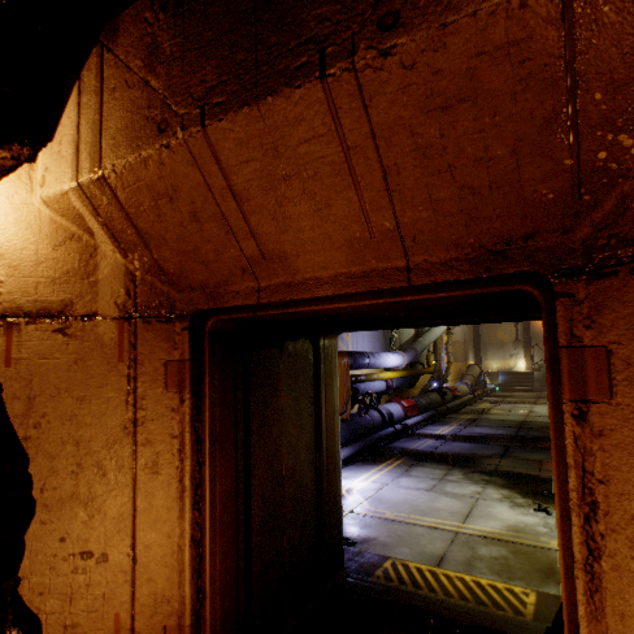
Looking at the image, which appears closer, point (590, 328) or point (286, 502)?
point (590, 328)

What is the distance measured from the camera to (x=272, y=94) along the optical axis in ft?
5.49

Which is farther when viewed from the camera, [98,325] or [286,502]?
[286,502]

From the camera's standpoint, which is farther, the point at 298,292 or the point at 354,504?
the point at 354,504

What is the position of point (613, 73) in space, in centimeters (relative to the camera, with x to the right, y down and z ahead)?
(88, -72, 127)

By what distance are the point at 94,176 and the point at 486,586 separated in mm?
4607

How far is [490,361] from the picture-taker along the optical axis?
31.6 m

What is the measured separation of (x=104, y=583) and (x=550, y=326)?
2767 mm

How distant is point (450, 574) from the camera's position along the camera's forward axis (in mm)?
4086

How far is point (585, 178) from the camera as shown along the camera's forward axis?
1456 mm

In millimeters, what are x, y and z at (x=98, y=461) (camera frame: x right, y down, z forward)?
(-1325, 878, 2460)

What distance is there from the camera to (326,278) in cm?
210

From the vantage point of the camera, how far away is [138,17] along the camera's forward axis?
2.17 meters

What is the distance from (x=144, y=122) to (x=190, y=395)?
1526 millimetres

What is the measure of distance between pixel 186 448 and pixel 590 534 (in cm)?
204

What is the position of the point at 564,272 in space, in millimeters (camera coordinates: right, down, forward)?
(928, -166, 1588)

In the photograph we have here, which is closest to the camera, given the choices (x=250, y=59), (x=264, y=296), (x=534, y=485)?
(x=250, y=59)

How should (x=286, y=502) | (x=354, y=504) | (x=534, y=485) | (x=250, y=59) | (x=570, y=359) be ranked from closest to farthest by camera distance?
(x=570, y=359) < (x=250, y=59) < (x=286, y=502) < (x=354, y=504) < (x=534, y=485)

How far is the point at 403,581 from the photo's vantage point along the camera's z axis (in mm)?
3913

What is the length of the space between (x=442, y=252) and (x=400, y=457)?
8255 millimetres

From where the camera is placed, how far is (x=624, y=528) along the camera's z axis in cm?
139

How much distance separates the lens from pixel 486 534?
5097mm

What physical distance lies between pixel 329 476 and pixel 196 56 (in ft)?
11.0
